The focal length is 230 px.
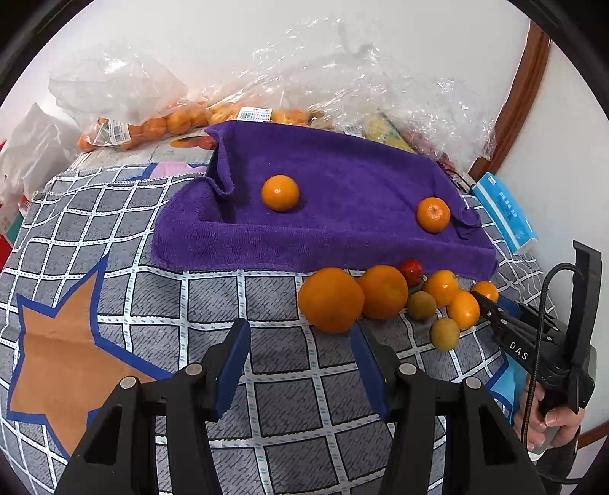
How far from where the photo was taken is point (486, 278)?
0.225 meters

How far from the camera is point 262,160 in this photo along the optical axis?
26.6cm

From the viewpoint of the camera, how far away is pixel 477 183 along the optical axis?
1.119 ft

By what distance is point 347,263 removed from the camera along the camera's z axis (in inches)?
7.22

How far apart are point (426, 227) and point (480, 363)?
0.535 ft

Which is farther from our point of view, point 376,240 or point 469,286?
point 469,286

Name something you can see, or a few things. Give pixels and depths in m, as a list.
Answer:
- purple towel [343, 213]: 0.233 m

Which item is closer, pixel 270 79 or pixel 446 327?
pixel 446 327

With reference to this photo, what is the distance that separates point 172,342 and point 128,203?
0.521 feet

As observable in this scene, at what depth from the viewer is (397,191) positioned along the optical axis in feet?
0.942

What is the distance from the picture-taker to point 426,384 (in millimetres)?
64

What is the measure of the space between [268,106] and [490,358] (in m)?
0.440

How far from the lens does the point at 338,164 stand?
0.977 feet

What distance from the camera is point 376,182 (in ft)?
0.948

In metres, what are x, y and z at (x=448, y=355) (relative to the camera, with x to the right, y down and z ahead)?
(0.129, 0.079, 0.163)

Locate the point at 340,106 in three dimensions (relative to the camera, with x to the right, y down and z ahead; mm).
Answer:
(65, -254, 309)

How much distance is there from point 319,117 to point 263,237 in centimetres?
27.7

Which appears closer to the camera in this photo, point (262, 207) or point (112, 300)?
point (112, 300)
